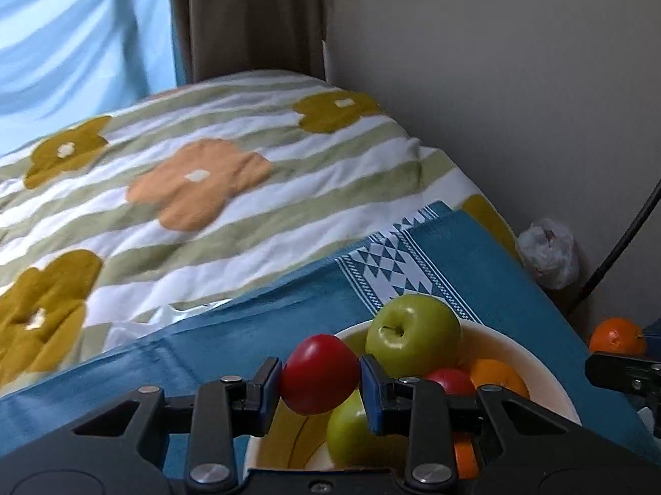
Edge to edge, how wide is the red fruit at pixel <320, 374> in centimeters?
3.3
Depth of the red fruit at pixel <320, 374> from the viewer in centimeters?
13.3
